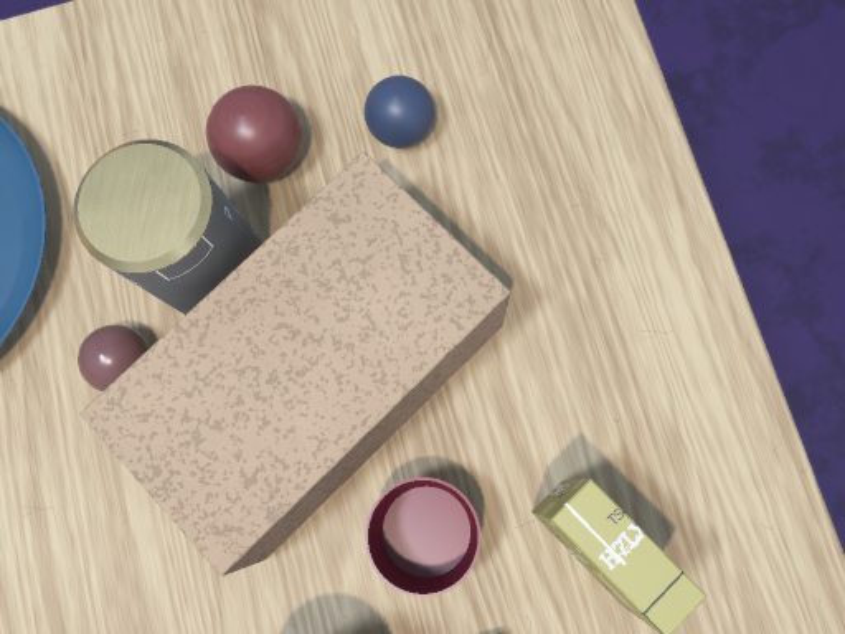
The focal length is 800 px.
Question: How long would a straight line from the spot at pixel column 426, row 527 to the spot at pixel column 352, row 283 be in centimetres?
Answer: 15.1

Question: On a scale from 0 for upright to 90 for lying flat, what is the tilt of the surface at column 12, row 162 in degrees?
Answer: 61

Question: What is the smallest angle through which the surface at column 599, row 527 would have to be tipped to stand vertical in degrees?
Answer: 90

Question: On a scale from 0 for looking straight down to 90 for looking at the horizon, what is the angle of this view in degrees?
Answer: 12

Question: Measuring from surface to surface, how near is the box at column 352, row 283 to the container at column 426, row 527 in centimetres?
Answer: 2.3

